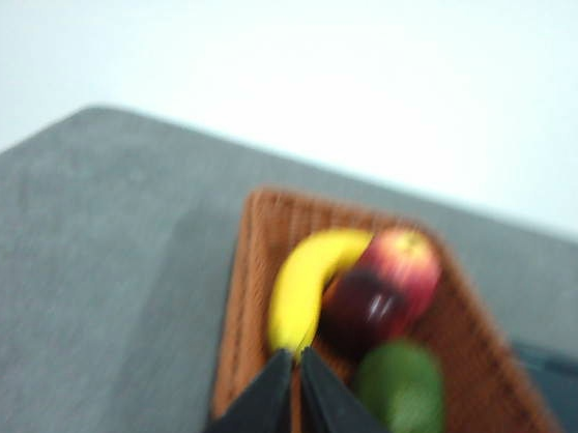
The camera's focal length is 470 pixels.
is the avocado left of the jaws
no
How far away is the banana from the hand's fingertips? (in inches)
The separation between the fingertips and the banana measures 9 inches.
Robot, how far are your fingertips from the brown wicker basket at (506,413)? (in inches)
Right now, the brown wicker basket is 9 inches from the gripper tips.
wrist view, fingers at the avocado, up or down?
In the camera picture, the jaws need to travel toward the avocado by going down.
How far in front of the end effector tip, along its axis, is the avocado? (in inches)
The forward distance from the fingertips along the approach axis to the avocado is 5 inches.
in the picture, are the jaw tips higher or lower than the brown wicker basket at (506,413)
The jaw tips are higher in the picture.
